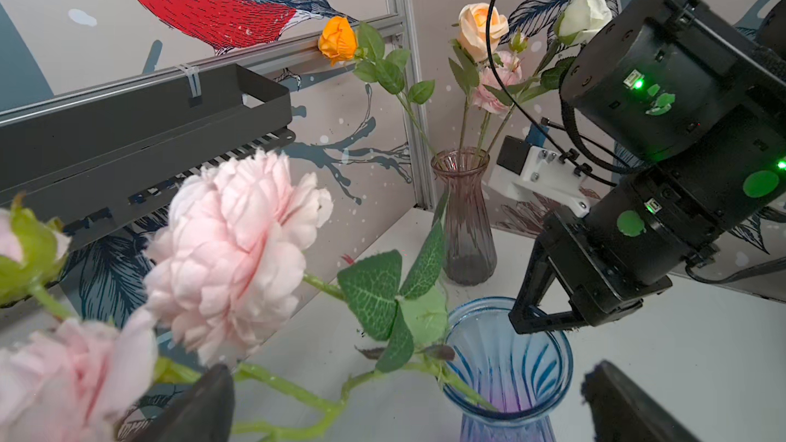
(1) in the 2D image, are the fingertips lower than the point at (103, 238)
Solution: Yes.
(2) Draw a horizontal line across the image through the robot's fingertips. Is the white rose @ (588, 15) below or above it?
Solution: In the image, the white rose @ (588, 15) is above the robot's fingertips.
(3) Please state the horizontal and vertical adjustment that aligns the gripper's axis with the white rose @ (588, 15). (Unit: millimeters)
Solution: You'd move 202 mm to the right and 46 mm up.
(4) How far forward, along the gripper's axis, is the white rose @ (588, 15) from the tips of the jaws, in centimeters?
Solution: Close to 37 cm.
